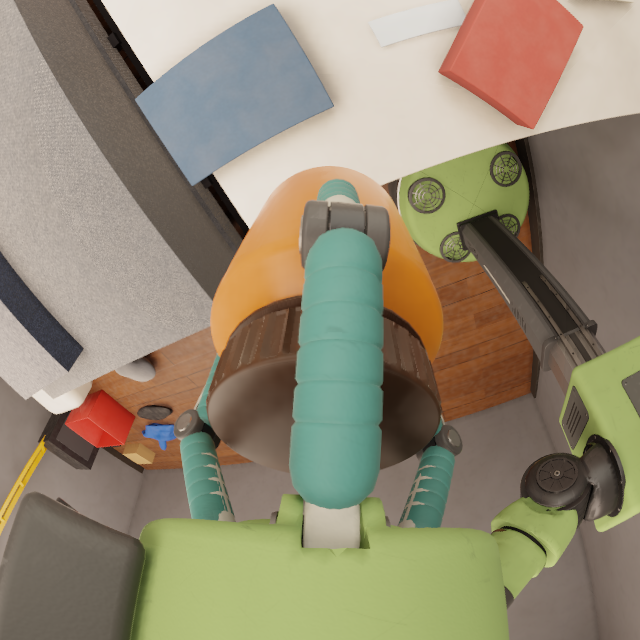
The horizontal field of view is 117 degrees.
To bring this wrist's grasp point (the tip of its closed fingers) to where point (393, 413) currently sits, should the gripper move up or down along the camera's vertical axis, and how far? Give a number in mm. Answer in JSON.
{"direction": "down", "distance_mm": 27}

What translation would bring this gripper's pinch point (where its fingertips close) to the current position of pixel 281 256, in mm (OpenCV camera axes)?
(-14, -17, -42)

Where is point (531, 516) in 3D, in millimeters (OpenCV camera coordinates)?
(235, 218, 243)

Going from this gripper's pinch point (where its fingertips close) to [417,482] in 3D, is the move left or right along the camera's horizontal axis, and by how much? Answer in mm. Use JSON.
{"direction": "right", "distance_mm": 31}

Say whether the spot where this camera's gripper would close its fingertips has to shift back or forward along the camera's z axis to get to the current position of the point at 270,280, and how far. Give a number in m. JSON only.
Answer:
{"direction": "back", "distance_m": 0.041}

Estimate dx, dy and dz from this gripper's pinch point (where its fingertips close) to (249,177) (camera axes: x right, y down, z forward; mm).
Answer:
(-103, -200, 274)

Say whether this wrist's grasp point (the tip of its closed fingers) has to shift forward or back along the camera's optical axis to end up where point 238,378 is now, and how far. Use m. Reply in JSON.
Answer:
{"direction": "back", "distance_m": 0.059}

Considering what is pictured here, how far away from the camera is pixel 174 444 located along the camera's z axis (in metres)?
2.849

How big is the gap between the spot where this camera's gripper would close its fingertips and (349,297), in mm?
84

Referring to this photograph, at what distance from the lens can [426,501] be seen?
85 mm

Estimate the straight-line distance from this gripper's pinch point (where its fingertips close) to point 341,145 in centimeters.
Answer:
33.6

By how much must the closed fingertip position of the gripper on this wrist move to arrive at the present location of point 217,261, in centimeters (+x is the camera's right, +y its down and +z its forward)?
(-34.0, -19.1, 84.8)

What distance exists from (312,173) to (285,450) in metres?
0.132

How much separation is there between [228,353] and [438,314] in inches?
2.73

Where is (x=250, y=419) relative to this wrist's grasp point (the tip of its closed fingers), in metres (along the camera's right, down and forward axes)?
(-0.023, 0.030, -0.047)

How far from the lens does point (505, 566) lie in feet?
0.676

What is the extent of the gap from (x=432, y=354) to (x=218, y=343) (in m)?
0.079

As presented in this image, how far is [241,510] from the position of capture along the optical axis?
2.551m

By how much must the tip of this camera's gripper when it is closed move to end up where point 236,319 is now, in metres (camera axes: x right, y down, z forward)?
(-0.030, 0.001, -0.033)

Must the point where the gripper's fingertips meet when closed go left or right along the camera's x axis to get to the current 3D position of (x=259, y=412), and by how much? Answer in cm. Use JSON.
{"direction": "left", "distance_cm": 1.9}
